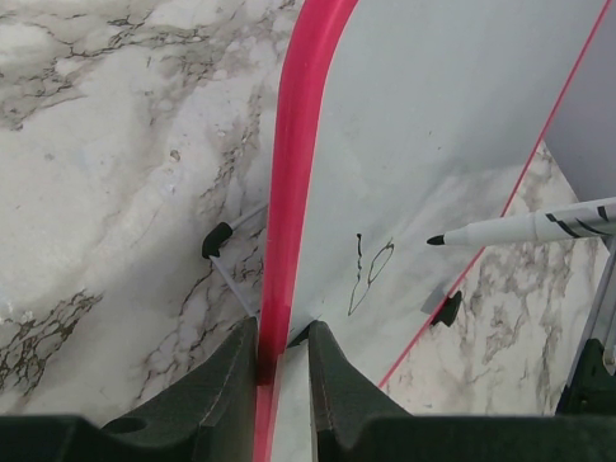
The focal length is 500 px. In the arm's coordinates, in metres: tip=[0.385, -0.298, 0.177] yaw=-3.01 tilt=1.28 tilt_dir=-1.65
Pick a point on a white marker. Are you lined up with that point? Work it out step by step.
White marker: pixel (588, 222)
Spot straight below the gripper: (127, 383)
Offset right in the picture: about 0.058 m
Offset up in the picture: about 0.027 m
Picture right, in the arm's axes = (cos(yaw), sin(yaw)) = (cos(-3.01), sin(-3.01)) = (-0.991, -0.131)
Picture up, in the arm's axes = (-sin(yaw), cos(yaw)) = (0.131, -0.991)
Move = offset right * picture right + offset up * picture up = 0.058 * (-0.991, -0.131) + 0.027 * (0.131, -0.991) = (-0.054, -0.034) m
Goal = tip + move = (0.385, -0.298) + (-0.054, -0.034) = (0.331, -0.332) m
Length of the move = sqrt((-0.054)^2 + (-0.034)^2) = 0.064 m
Lined up (within 0.02 m)? 0.064 >= 0.02, so no
